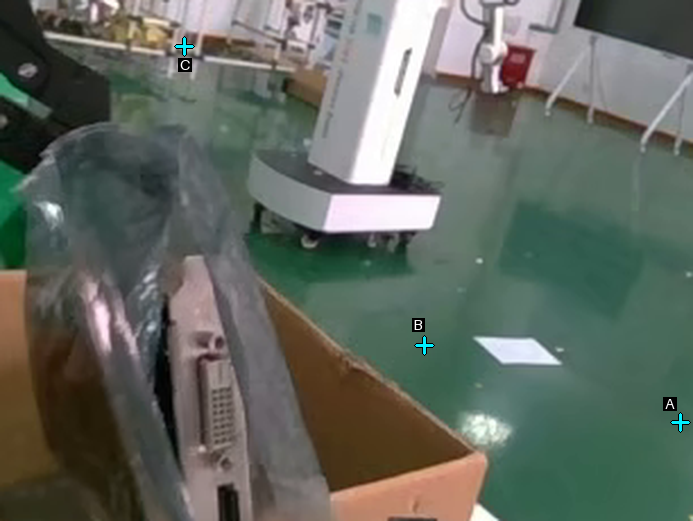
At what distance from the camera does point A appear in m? roughly 2.66 m
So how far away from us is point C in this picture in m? roughly 5.93 m
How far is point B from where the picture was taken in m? roughly 2.76 m
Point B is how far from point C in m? roughly 3.84 m
